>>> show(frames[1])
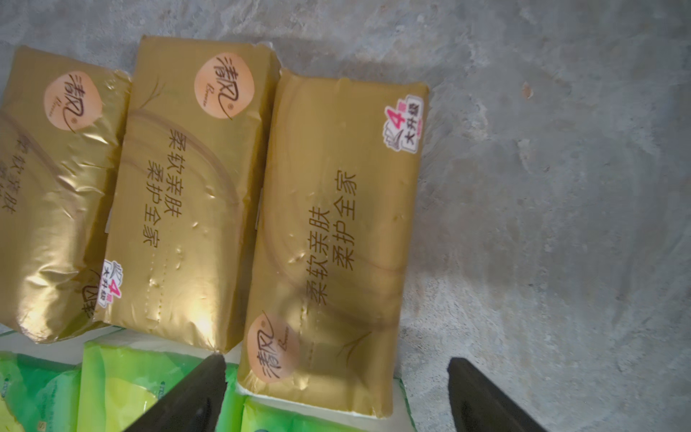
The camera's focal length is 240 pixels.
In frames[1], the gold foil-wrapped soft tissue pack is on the left.
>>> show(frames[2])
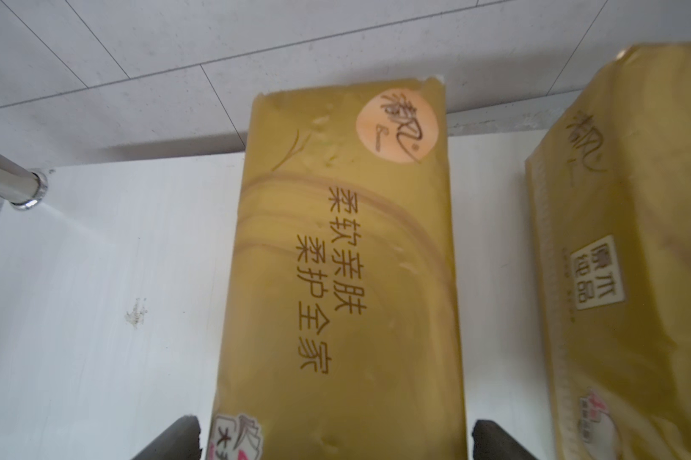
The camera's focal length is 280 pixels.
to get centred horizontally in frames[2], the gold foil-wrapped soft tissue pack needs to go left.
